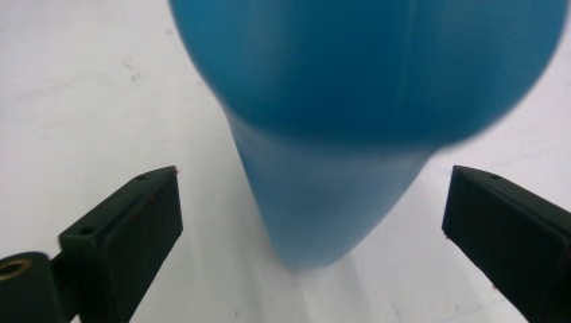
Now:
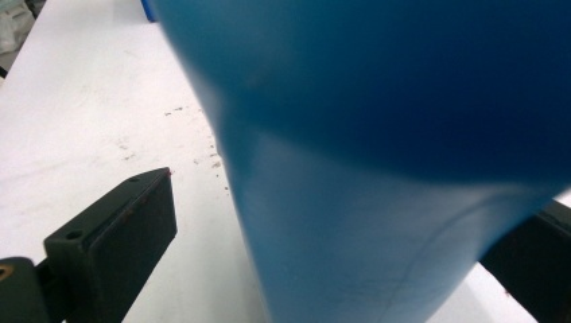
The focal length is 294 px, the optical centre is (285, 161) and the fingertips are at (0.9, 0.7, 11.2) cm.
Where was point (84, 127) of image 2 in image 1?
[86, 42]
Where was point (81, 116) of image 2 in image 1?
[81, 30]
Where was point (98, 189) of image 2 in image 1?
[110, 107]
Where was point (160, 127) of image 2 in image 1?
[162, 46]
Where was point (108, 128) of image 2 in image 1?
[111, 45]
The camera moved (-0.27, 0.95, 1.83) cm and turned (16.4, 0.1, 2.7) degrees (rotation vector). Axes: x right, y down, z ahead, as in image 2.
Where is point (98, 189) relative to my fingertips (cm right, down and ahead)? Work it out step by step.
Same point in image 1: (110, 107)
Lens distortion: small
Corrected for the turn = (110, 107) rotated by (-16.4, -0.1, -2.7) degrees = (110, 200)
Shift in x = 110 - 98 = 12 px
Pixels from centre = 110 - 285 = -175 px
Depth = (focal length × move right - pixels from centre × move ahead) / shift = (294 × (-0.27) - (-175) × 1.83) / 12 = (-79.38 - (-320.25)) / 12 = 240.87 / 12 = 20.1 cm
Right of the camera = (x - centre x) × depth / focal length = (98 - 285) × 20.1 / 294 = -12.8 cm
Down from the camera = (y - centre y) × depth / focal length = (189 - 161) × 20.1 / 294 = 1.9 cm
Offset = (right, down, depth) - fingertips = (-12.8, 1.9, 20.1) - (0.9, 0.7, 11.2) = (-13.7, 1.2, 8.9) cm
Would closing now pinch that exact spot? no
